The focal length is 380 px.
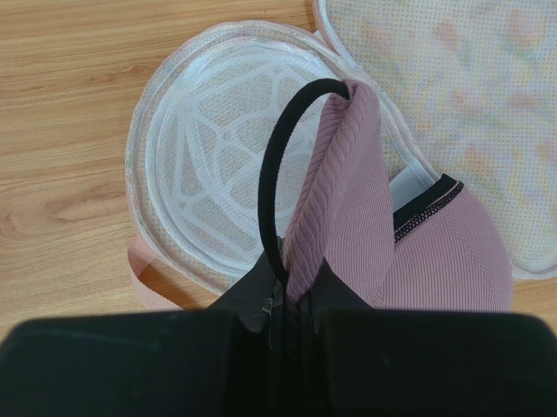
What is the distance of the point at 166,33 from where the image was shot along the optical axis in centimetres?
24.6

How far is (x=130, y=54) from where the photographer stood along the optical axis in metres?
0.245

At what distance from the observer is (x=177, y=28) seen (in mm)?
247

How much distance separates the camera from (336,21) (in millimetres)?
254

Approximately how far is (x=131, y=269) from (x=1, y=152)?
109 millimetres

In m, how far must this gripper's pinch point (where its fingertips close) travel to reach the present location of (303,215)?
0.049

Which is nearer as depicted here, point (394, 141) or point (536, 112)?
point (394, 141)

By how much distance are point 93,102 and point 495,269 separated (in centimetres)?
29.7

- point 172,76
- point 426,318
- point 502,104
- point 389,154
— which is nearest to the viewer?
point 426,318

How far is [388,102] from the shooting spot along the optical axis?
0.248 m

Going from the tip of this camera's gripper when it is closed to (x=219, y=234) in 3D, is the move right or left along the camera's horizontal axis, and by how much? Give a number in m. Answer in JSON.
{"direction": "left", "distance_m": 0.046}

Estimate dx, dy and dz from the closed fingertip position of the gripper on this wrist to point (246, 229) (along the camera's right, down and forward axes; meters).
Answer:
(-0.028, -0.002, 0.107)

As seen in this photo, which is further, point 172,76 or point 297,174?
point 297,174

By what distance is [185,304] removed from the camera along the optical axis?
268mm

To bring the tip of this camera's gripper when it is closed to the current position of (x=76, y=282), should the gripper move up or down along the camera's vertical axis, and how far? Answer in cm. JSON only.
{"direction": "down", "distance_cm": 3.3}

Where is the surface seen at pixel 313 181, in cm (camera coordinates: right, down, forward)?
(1.0, -0.8, 10.8)

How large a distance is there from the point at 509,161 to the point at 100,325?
0.307 metres

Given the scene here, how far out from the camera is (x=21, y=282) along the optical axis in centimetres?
25.4

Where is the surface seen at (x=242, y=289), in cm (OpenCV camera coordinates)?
(-0.9, 2.0, 9.4)

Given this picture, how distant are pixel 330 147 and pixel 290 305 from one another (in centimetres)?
4.8

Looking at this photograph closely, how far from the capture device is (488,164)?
0.272 metres

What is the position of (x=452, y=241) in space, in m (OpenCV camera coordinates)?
(0.119, 0.023, 0.249)

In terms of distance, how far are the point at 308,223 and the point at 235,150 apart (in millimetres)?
163

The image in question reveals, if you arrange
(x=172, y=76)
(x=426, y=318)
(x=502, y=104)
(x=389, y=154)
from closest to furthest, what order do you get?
(x=426, y=318)
(x=172, y=76)
(x=389, y=154)
(x=502, y=104)

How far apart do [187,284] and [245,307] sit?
0.195m

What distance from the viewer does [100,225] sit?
0.256m

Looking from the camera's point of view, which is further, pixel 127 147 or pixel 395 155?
pixel 395 155
